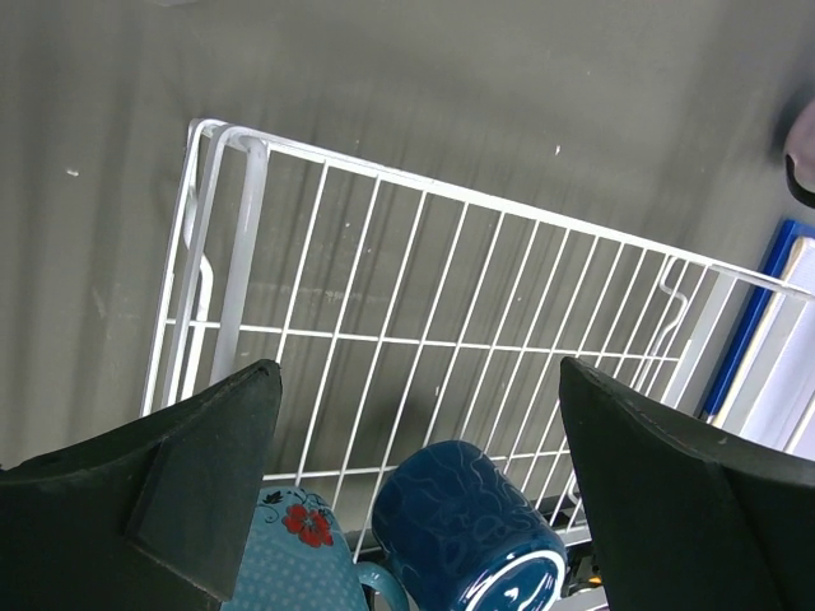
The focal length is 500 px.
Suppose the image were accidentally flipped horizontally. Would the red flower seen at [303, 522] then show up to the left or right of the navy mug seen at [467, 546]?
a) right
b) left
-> a
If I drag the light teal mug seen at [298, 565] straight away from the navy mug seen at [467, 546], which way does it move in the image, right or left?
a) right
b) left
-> b
